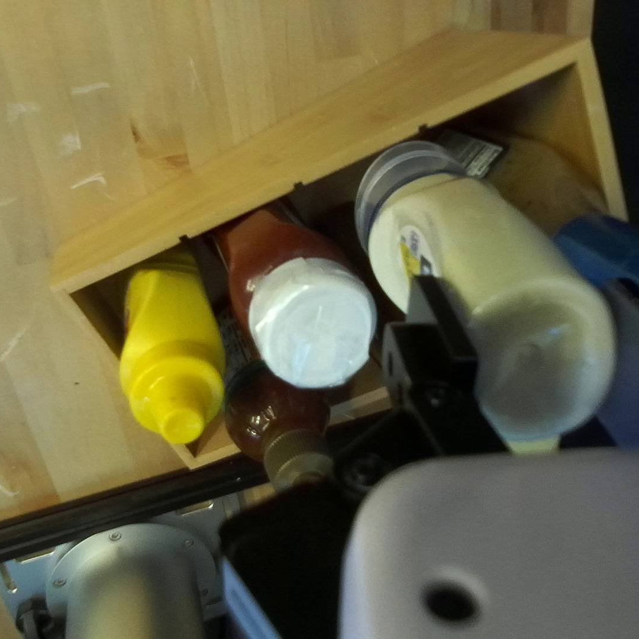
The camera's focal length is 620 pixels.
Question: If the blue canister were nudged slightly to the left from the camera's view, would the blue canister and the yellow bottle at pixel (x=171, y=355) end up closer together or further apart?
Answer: closer together

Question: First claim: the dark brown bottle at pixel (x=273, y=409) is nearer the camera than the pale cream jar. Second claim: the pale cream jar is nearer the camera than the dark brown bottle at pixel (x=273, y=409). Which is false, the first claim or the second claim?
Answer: the first claim

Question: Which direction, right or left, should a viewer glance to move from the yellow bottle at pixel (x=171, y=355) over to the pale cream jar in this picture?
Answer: right

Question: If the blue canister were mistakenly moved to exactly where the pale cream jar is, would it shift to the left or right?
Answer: left

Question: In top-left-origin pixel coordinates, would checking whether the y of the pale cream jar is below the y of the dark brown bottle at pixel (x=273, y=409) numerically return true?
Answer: yes

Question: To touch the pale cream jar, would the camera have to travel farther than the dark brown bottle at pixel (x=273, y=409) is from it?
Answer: no

